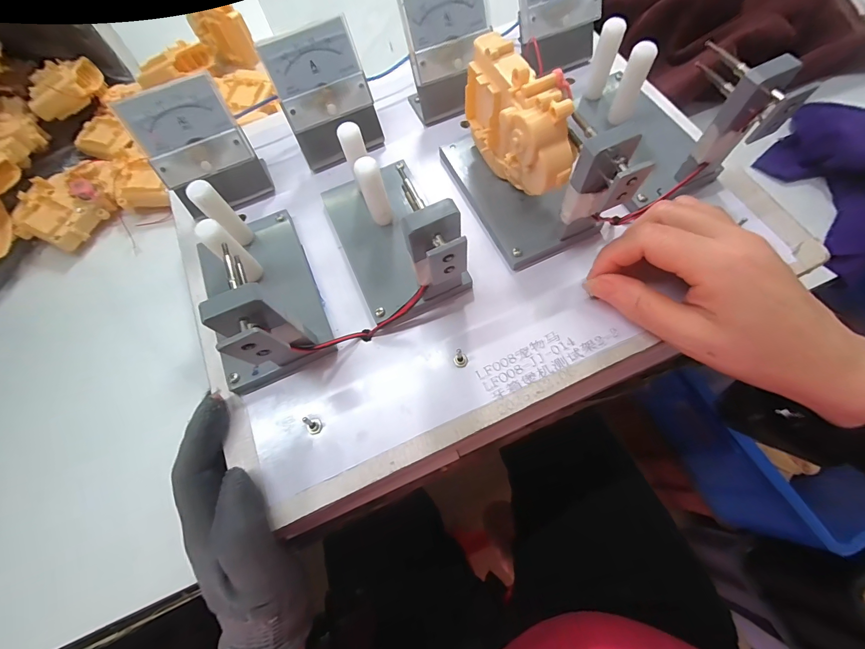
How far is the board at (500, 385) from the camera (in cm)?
23.1
